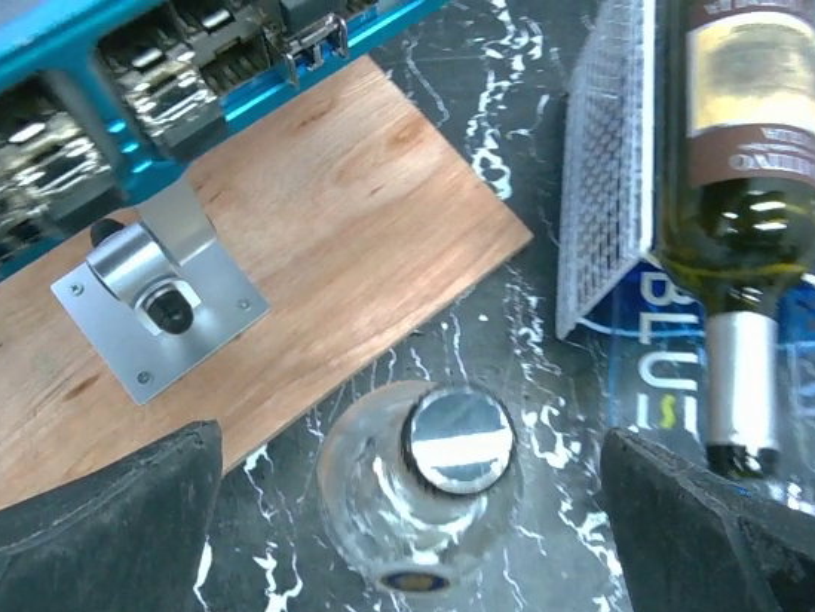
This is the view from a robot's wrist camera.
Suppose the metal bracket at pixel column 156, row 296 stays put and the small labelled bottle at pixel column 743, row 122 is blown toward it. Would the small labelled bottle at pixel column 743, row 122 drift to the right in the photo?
No

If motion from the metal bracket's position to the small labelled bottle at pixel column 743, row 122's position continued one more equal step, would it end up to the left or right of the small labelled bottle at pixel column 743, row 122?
Right

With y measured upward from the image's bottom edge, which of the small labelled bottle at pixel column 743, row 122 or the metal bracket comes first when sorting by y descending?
The small labelled bottle

